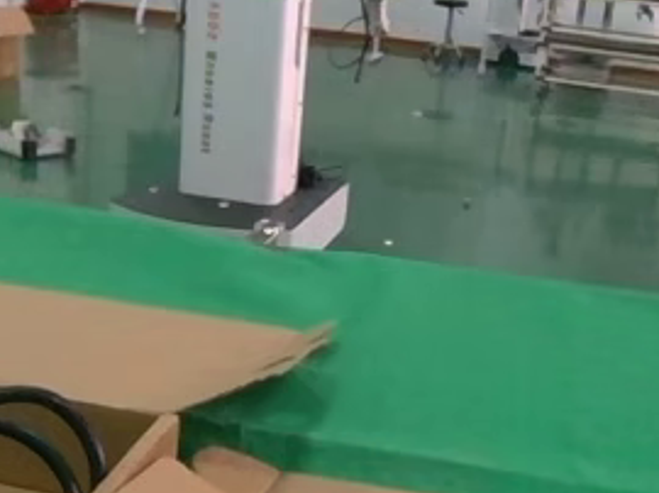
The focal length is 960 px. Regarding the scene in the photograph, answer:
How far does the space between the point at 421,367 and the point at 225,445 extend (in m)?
0.157

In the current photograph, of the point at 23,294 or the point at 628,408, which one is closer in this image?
the point at 628,408

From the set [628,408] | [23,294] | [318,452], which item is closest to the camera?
[318,452]

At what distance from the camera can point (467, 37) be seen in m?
6.648

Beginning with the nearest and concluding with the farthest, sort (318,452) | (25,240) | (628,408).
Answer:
(318,452) < (628,408) < (25,240)

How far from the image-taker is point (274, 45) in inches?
98.87

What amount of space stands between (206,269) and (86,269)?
87 millimetres

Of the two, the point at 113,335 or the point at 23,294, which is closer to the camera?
the point at 113,335

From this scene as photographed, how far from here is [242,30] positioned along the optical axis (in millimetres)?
2515

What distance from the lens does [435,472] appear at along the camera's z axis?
0.491 meters

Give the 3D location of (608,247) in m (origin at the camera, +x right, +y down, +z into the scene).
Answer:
(1.030, 0.004, 3.456)

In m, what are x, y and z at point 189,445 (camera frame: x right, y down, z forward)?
(-0.071, 0.101, 0.495)

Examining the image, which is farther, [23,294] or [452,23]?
[452,23]

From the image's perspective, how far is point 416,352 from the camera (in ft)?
2.054

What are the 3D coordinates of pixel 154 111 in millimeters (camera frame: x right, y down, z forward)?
(-862, -677, 4858)

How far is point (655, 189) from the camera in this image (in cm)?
420.3

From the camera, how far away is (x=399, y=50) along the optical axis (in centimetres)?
680.9

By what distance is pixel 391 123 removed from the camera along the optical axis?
495.7cm

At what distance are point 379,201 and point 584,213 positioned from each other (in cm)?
83.9

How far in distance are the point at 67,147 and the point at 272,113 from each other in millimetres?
1771

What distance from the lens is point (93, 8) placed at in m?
7.309

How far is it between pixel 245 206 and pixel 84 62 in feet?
11.892

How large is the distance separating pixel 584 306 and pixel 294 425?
0.295 m
